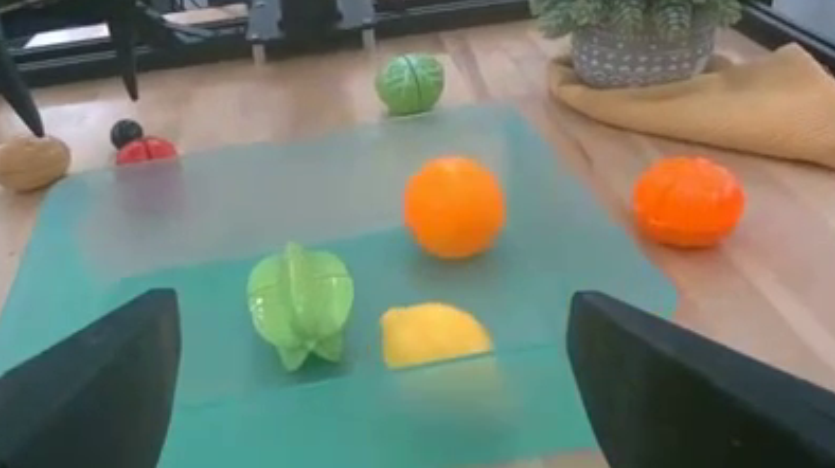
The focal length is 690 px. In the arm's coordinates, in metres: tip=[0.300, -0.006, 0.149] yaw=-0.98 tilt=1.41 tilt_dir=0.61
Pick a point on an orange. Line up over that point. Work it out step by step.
Orange: at (454, 195)
Going straight down, the gripper lands: below the image
Offset right in the image ≈ 0.045 m
Offset up in the image ≈ 0.224 m
Image right, in the arm's axes = (cos(yaw), sin(yaw)) = (cos(-0.98), sin(-0.98)) = (0.557, -0.830)
Image up, in the arm's axes = (-sin(yaw), cos(yaw)) = (0.830, 0.557)
Move = offset right × image right + offset up × image up = 0.045 × (0.557, -0.830) + 0.224 × (0.830, 0.557) = (0.211, 0.087) m
Goal = tip + move = (0.300, -0.006) + (0.211, 0.087) = (0.511, 0.081) m
Distance to move = √(0.211² + 0.087²) = 0.228 m
Lined up to begin with (within 0.02 m)? 0.228 ≥ 0.02, so no
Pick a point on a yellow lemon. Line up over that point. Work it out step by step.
Yellow lemon: at (431, 331)
Going straight down, the gripper lands: below the image
Offset right in the image ≈ 0.022 m
Offset up in the image ≈ 0.144 m
Image right, in the arm's axes = (cos(yaw), sin(yaw)) = (cos(-0.98), sin(-0.98)) = (0.557, -0.830)
Image up, in the arm's axes = (-sin(yaw), cos(yaw)) = (0.830, 0.557)
Move = offset right × image right + offset up × image up = 0.022 × (0.557, -0.830) + 0.144 × (0.830, 0.557) = (0.132, 0.062) m
Goal = tip + move = (0.300, -0.006) + (0.132, 0.062) = (0.432, 0.056) m
Distance to move = √(0.132² + 0.062²) = 0.146 m
Lined up to begin with (within 0.02 m)? 0.146 ≥ 0.02, so no
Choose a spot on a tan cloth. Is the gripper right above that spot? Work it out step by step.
Tan cloth: at (770, 109)
Going straight down, the gripper lands: below the image
Offset right in the image ≈ 0.253 m
Offset up in the image ≈ 0.309 m
Image right, in the arm's axes = (cos(yaw), sin(yaw)) = (cos(-0.98), sin(-0.98)) = (0.557, -0.830)
Image up, in the arm's axes = (-sin(yaw), cos(yaw)) = (0.830, 0.557)
Move = offset right × image right + offset up × image up = 0.253 × (0.557, -0.830) + 0.309 × (0.830, 0.557) = (0.397, -0.038) m
Goal = tip + move = (0.300, -0.006) + (0.397, -0.038) = (0.697, -0.044) m
Distance to move = √(0.397² + (-0.038)²) = 0.399 m
Lined up (within 0.02 m)? 0.399 ≥ 0.02, so no
